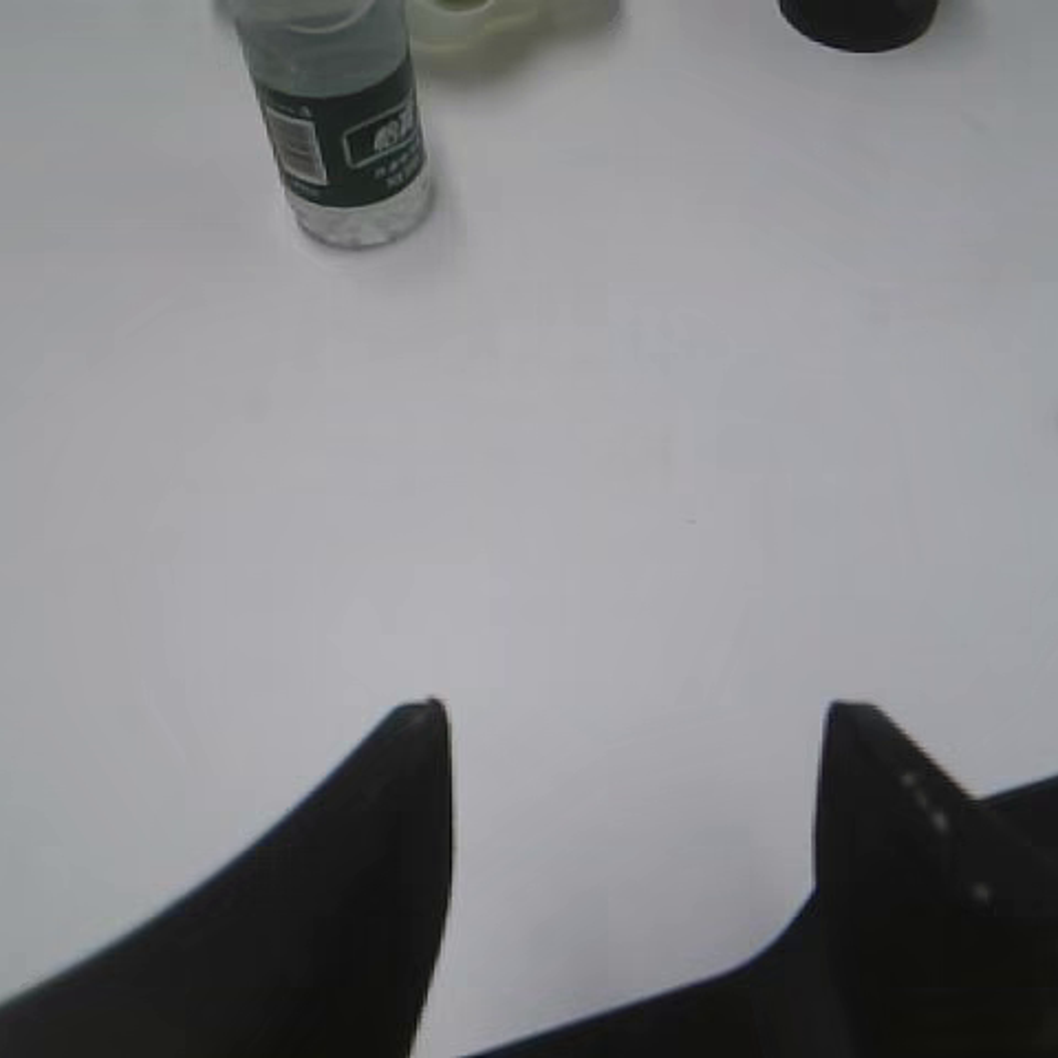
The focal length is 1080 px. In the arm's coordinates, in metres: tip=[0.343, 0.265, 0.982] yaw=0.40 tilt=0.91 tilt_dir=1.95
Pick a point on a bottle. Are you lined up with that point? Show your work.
Bottle: at (327, 60)
Where the gripper would land if lowered vertically: (592, 1002)
Error right in the picture ≈ -0.096 m
Error up in the picture ≈ 0.277 m
Picture right, in the arm's axes = (cos(yaw), sin(yaw)) = (cos(0.40), sin(0.40)) = (0.921, 0.389)
Picture up, in the arm's axes = (-sin(yaw), cos(yaw)) = (-0.389, 0.921)
Move = error right * picture right + error up * picture up = -0.096 * (0.921, 0.389) + 0.277 * (-0.389, 0.921) = (-0.196, 0.218) m
Goal = tip + move = (0.343, 0.265) + (-0.196, 0.218) = (0.147, 0.483) m
Length of the move = sqrt((-0.196)^2 + 0.218^2) = 0.293 m
Lined up (within 0.02 m)? 0.293 >= 0.02, so no
